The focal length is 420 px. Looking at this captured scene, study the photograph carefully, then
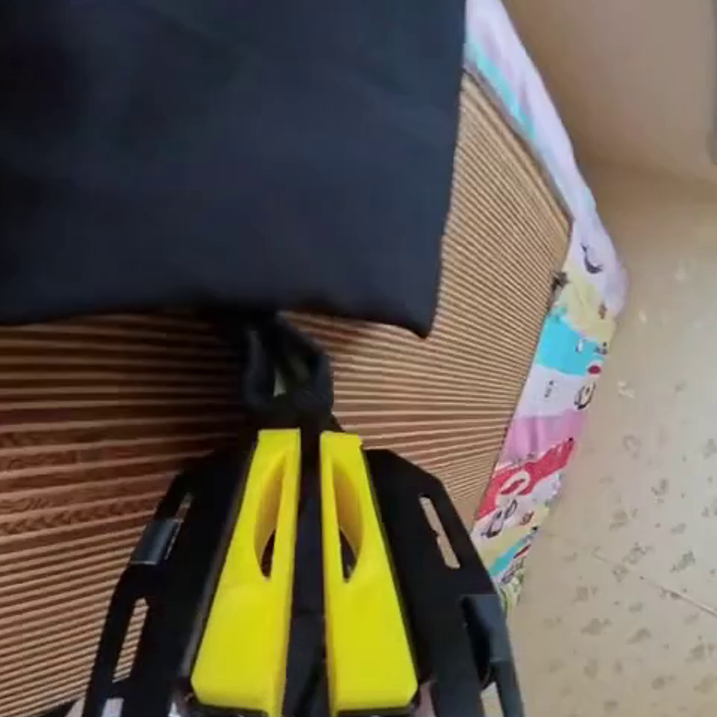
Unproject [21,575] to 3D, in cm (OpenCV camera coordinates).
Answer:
(-20.1, 12.0, 17.4)

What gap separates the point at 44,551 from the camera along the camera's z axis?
185mm

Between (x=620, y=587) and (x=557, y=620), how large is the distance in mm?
270

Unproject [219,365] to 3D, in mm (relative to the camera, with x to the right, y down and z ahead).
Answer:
(-89, 3, 262)

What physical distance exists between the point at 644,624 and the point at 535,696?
542 millimetres

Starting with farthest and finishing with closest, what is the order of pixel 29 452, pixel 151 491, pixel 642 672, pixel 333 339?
pixel 642 672 > pixel 333 339 > pixel 151 491 > pixel 29 452

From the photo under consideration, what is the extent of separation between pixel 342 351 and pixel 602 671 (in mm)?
1625

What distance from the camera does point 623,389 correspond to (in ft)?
4.09

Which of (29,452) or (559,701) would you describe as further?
(559,701)

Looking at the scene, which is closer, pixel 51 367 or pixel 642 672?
pixel 51 367

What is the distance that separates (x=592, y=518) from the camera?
4.093 ft

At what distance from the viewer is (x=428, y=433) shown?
507 millimetres

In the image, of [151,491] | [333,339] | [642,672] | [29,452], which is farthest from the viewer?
[642,672]

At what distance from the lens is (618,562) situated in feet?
3.82

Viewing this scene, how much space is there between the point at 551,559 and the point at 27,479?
5.156 ft

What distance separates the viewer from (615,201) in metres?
1.30

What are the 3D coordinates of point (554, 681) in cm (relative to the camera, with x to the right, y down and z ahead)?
(79.9, 118.1, 120.0)

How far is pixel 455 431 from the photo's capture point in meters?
0.57

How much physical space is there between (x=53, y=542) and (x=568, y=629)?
164.8 centimetres

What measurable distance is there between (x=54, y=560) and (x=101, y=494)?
0.175 ft

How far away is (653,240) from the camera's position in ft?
3.99

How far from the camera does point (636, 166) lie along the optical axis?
1.20 m

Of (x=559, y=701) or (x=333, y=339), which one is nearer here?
(x=333, y=339)
